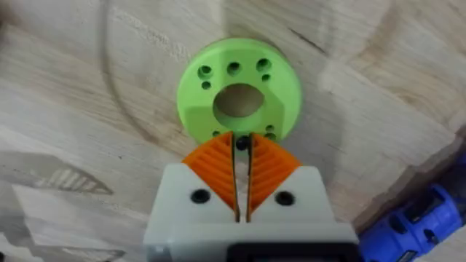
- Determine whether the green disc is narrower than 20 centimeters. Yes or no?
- Yes
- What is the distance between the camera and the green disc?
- Around 16.9 centimeters
